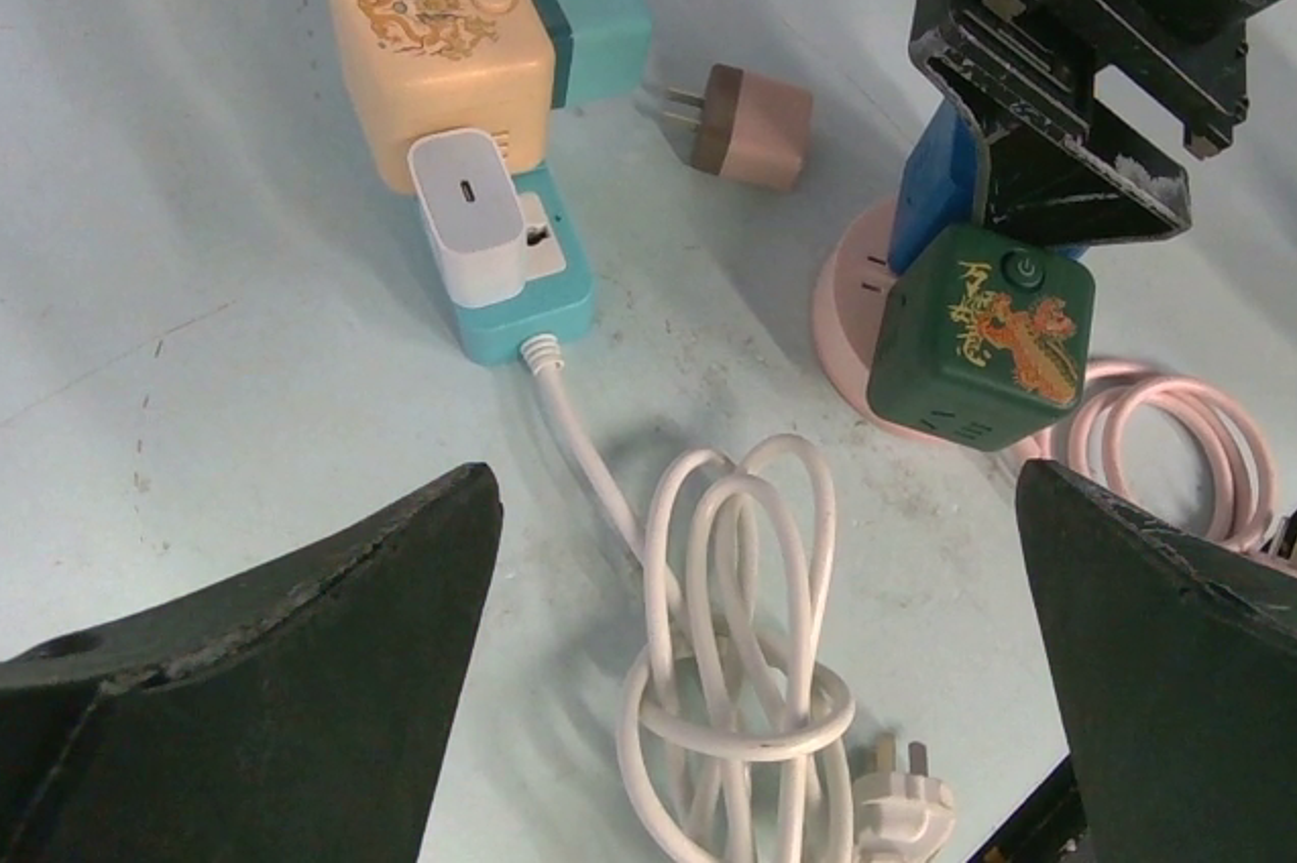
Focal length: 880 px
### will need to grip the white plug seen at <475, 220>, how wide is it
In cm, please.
approximately 2.9 cm

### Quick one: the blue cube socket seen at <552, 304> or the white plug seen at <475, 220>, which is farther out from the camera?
the blue cube socket

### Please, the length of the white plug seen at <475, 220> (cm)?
approximately 5.7 cm

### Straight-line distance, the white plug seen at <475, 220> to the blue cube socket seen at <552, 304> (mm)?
approximately 48 mm

